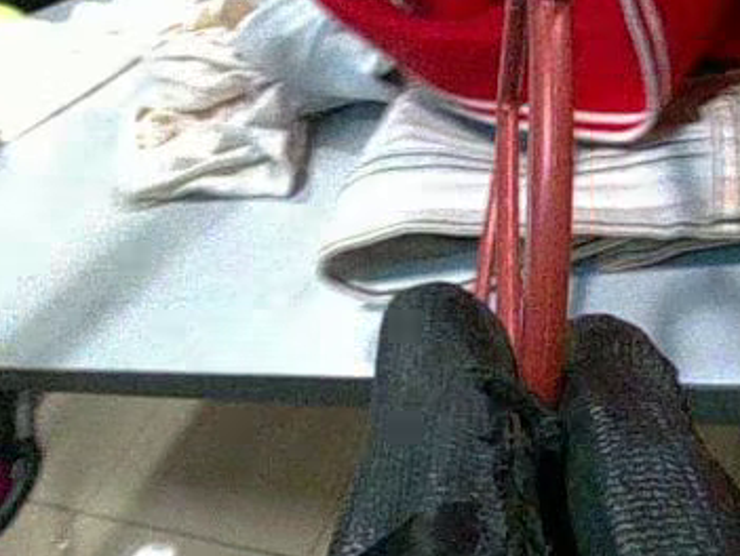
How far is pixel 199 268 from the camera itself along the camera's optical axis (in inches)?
14.38

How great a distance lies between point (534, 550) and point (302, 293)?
251 mm

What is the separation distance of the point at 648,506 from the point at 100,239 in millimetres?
411

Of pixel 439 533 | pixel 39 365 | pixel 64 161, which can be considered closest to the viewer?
pixel 439 533

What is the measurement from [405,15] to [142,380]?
0.172m

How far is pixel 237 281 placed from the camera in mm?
341

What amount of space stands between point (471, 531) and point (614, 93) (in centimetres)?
19.0

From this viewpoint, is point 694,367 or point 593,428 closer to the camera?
point 593,428

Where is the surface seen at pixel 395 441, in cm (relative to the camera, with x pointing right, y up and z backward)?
(0.2, -1.3, -6.8)

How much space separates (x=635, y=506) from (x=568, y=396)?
0.017m

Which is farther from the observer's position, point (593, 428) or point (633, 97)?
point (633, 97)

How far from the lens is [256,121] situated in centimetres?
40.3

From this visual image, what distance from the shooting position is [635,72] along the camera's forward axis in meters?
0.219

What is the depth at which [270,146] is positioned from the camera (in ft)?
1.276

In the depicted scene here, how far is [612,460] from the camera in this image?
6.6 cm

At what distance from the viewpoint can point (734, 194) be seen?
19.8 cm

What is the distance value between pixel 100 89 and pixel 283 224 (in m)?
0.357

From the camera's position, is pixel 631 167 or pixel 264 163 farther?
pixel 264 163

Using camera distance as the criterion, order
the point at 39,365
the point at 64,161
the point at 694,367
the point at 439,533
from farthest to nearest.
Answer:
the point at 64,161 → the point at 39,365 → the point at 694,367 → the point at 439,533

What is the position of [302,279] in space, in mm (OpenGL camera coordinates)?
(-24, 0, -317)

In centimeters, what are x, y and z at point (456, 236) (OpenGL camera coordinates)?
(2.4, 1.1, -23.5)

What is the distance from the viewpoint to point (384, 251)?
0.818 ft

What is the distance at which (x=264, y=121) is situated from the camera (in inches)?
15.93
